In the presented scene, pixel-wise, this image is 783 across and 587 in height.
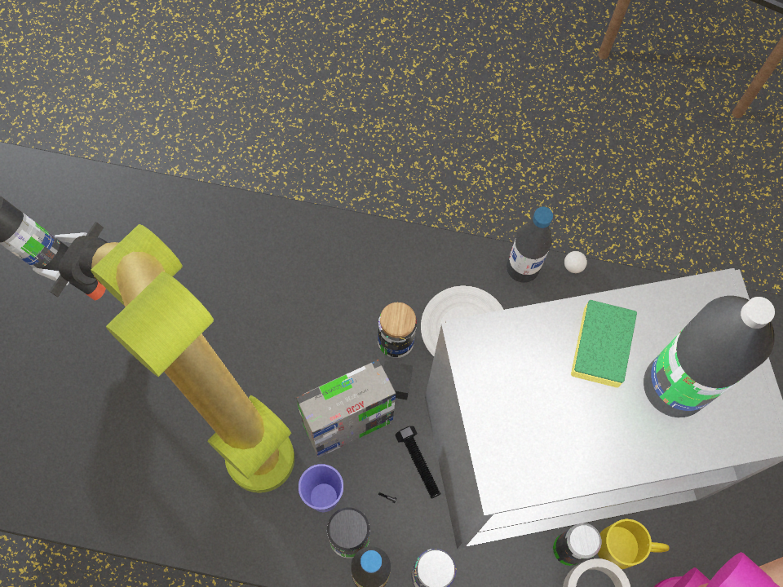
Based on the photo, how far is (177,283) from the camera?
1.23 meters

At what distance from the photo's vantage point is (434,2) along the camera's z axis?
2.79m

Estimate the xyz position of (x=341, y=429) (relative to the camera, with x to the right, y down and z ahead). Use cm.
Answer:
(-7.9, 21.4, 163.4)

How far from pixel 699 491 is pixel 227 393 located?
815mm

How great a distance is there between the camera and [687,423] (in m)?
1.36

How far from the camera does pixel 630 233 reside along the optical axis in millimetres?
2580

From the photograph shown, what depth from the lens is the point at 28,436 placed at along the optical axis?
1753mm

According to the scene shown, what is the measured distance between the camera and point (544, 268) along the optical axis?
6.156 ft

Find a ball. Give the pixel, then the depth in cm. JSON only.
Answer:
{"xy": [575, 262], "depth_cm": 184.1}

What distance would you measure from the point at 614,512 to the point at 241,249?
794mm

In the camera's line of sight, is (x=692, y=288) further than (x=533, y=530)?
No

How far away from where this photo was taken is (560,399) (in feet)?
4.48

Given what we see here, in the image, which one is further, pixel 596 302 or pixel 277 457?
pixel 277 457

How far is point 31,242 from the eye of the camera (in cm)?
162.8

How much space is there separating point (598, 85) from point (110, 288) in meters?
1.66

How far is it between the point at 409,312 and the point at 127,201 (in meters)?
0.58

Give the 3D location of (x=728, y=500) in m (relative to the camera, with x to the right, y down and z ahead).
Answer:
(0.566, 0.347, 1.744)

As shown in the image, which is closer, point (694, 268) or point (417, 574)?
point (417, 574)
